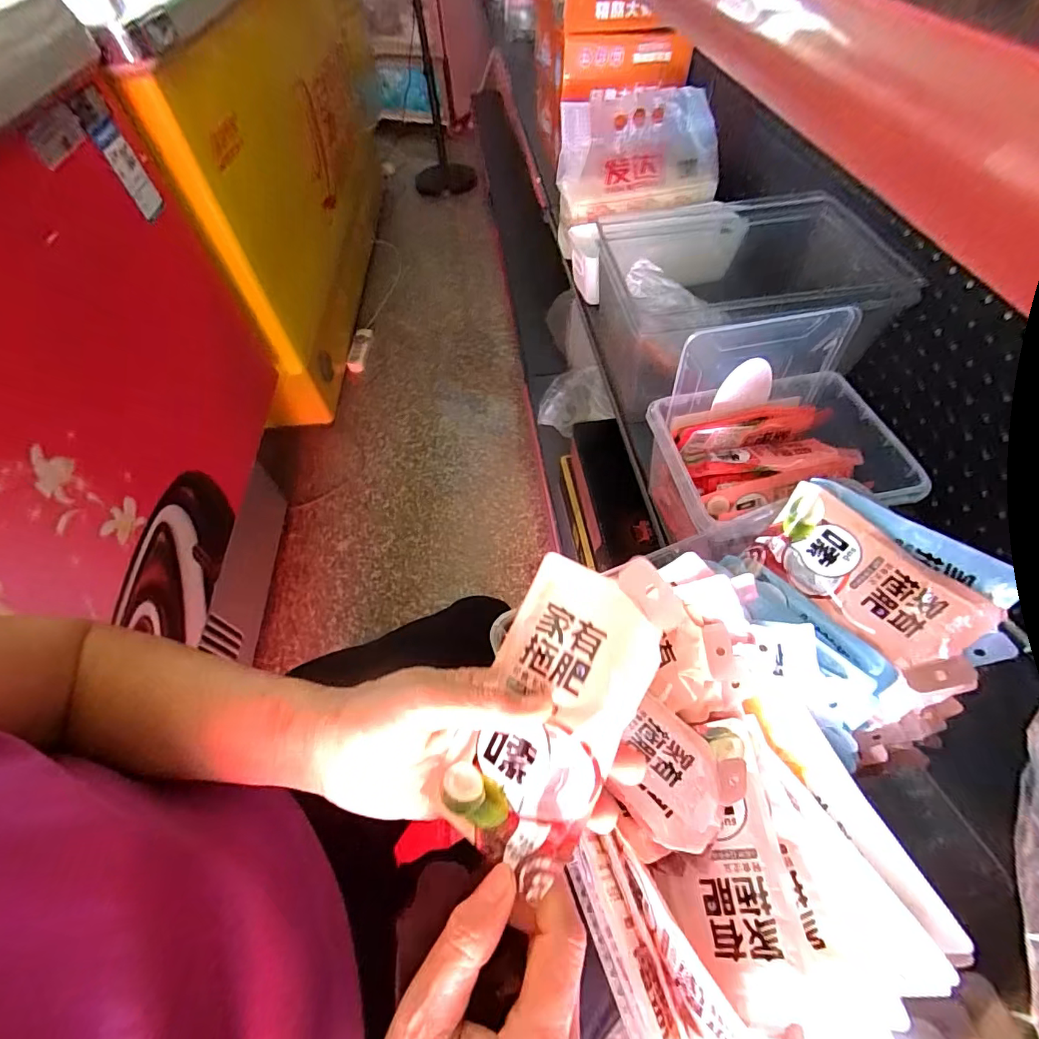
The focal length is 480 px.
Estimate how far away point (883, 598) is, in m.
0.333
